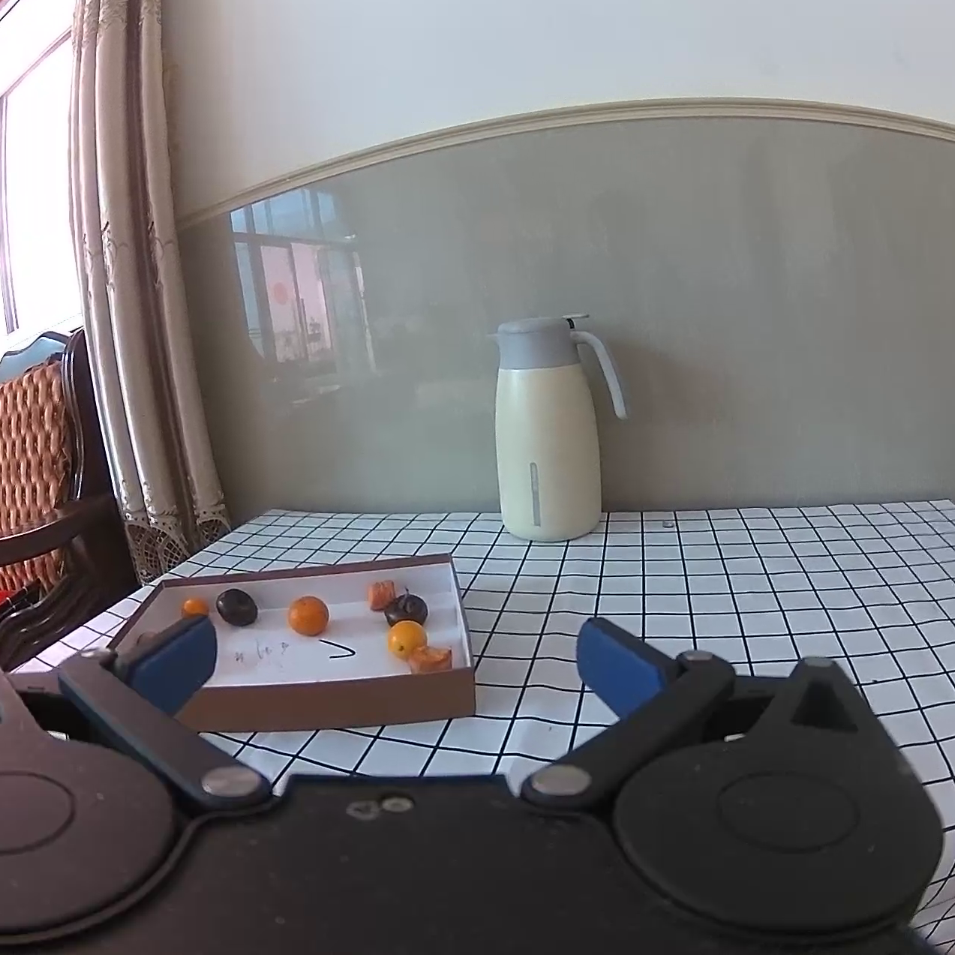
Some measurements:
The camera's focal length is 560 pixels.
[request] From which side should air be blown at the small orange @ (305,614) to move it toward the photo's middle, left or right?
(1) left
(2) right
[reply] (1)
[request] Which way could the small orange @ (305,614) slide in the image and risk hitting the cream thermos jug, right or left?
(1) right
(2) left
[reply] (1)
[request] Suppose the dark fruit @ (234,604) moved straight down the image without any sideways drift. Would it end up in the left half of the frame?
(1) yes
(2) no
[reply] (1)
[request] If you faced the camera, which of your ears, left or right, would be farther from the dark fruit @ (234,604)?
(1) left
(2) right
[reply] (1)
